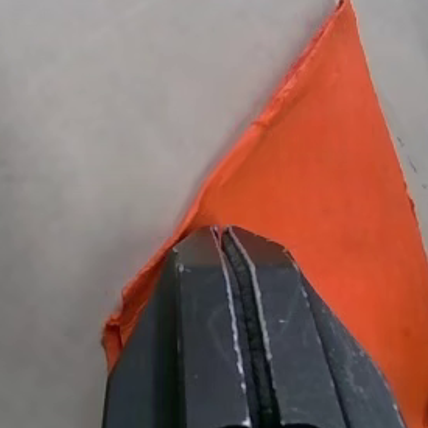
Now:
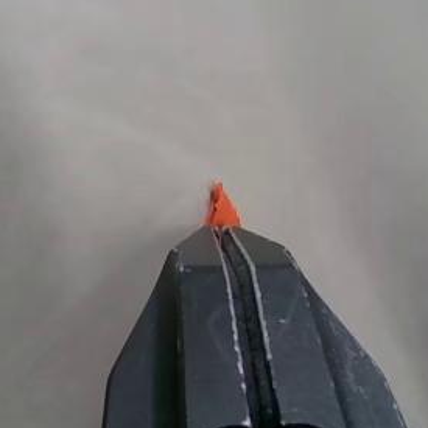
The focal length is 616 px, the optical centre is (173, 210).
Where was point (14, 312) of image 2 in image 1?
out of view
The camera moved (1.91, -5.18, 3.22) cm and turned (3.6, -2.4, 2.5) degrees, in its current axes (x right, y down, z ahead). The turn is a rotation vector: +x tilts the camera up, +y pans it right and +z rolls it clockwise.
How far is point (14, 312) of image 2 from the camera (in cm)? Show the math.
In image 1: out of view, so can't triangulate
Depth by eye ≈ 9.1 cm
